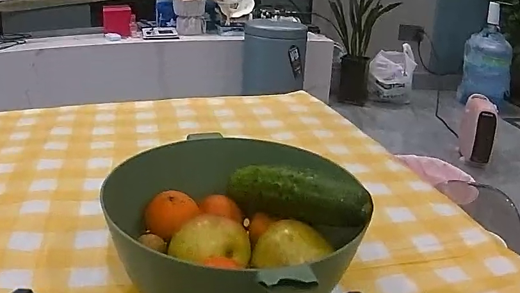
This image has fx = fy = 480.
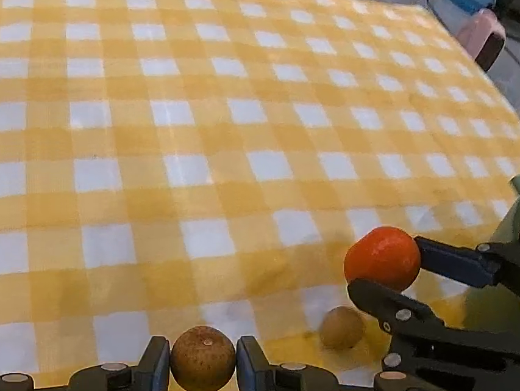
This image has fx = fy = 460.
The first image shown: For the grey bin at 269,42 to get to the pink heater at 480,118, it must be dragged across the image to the right.
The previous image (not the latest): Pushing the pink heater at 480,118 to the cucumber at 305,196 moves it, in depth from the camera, closer
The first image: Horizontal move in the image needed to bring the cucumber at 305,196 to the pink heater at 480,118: right.
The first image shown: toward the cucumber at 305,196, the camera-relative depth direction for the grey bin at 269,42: closer
